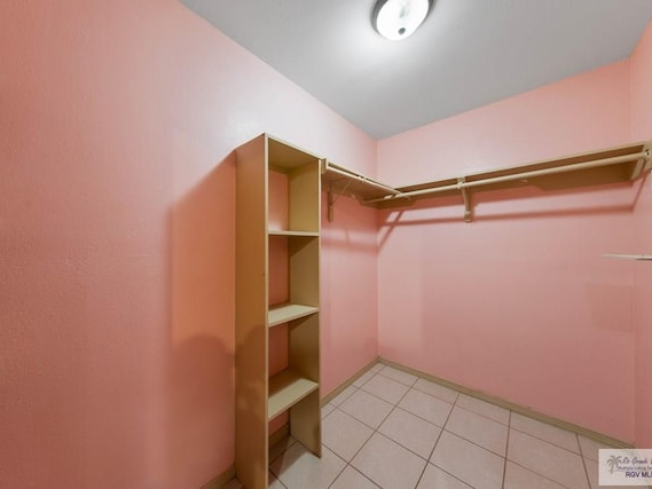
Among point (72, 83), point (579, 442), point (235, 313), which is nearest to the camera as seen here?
point (72, 83)

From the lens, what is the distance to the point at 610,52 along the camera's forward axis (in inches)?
54.4

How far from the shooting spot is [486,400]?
1842mm

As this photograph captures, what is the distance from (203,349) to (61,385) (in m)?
0.48

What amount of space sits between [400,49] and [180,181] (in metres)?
1.41

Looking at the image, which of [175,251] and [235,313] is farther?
[235,313]

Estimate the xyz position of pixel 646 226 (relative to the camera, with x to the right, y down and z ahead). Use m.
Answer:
(1.67, -0.10, 1.28)

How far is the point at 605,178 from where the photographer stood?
4.84 ft

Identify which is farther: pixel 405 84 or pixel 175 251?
pixel 405 84

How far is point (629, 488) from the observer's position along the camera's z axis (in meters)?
1.23

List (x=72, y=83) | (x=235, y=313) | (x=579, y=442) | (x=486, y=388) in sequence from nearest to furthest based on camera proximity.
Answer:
(x=72, y=83) < (x=235, y=313) < (x=579, y=442) < (x=486, y=388)

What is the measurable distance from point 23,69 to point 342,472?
2.18 meters

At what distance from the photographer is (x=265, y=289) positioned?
1.09 metres

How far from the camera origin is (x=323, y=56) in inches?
54.4

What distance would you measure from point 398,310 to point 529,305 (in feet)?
3.16

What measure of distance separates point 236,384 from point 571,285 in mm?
2174

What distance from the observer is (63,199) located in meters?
0.77

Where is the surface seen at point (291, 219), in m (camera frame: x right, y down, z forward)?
(-0.23, -0.17, 1.51)

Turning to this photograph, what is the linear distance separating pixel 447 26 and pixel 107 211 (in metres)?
1.80

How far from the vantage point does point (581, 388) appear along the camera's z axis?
155cm

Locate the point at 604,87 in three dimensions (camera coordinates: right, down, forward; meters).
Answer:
(1.69, -0.96, 1.48)

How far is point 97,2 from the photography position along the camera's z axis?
33.0 inches

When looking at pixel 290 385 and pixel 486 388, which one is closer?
pixel 290 385
